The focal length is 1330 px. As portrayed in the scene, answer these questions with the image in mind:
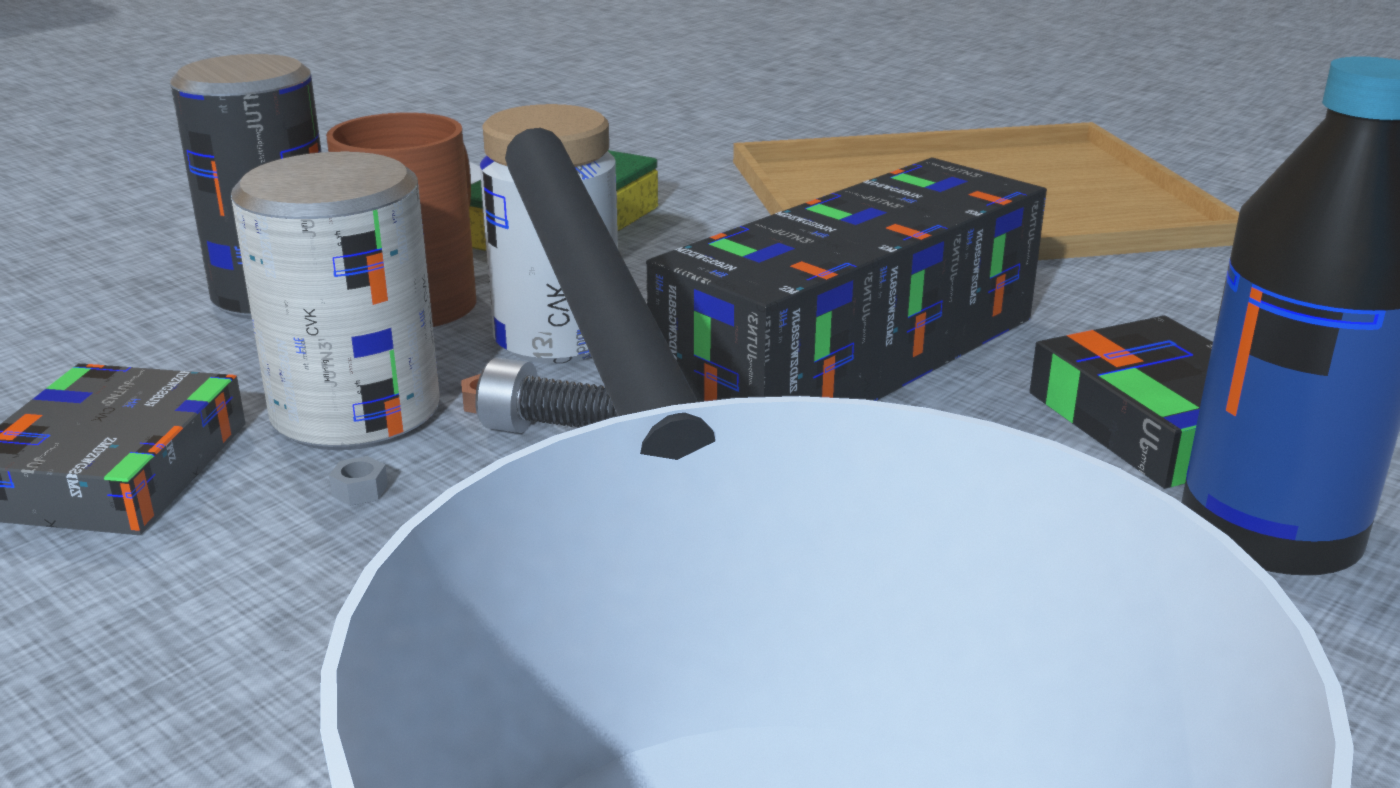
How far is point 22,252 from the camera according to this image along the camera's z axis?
76.3 centimetres

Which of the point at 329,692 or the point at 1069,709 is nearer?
the point at 329,692

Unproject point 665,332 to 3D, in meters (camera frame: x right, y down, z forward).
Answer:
(-0.015, -0.026, 0.572)

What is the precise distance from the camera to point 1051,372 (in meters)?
0.591

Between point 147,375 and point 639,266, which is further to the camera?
point 639,266

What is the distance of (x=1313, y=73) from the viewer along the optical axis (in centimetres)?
113.2

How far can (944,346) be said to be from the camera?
0.629 metres

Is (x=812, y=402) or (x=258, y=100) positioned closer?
(x=812, y=402)

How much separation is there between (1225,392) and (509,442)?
0.287 meters

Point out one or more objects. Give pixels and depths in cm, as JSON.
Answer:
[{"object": "box", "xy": [1129, 390], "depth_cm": 55.4}]

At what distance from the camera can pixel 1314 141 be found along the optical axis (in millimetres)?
442

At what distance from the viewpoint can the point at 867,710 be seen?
15.72 inches

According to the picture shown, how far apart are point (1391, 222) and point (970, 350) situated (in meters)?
0.241

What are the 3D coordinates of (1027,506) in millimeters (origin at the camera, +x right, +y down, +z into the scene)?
(86, 29, 347)

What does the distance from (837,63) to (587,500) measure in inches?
34.72

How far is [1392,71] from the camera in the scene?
427mm

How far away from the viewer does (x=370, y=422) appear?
0.556m

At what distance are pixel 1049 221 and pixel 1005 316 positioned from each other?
166 millimetres
